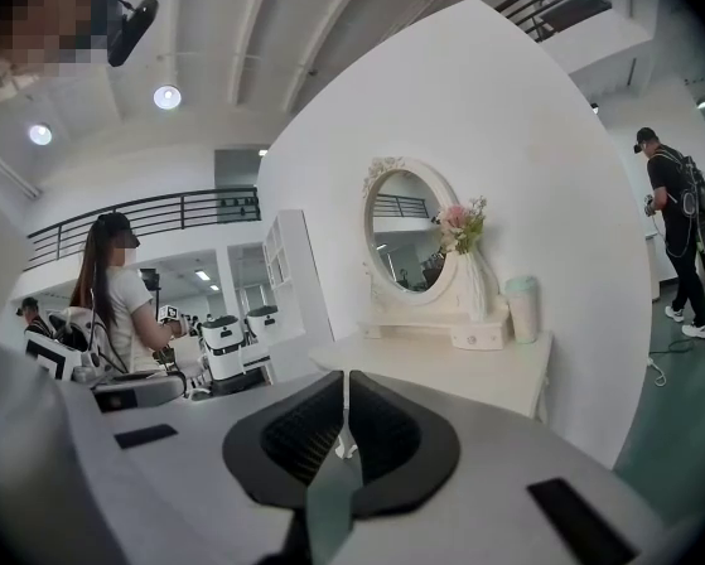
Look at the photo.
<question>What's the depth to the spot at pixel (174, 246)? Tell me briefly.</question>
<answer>The depth is 2.57 m.</answer>
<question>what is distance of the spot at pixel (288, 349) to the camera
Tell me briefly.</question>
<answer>About 1.47 m from the camera.</answer>
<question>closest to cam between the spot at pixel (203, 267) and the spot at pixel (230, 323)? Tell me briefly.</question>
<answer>The spot at pixel (230, 323), by the look of it.</answer>
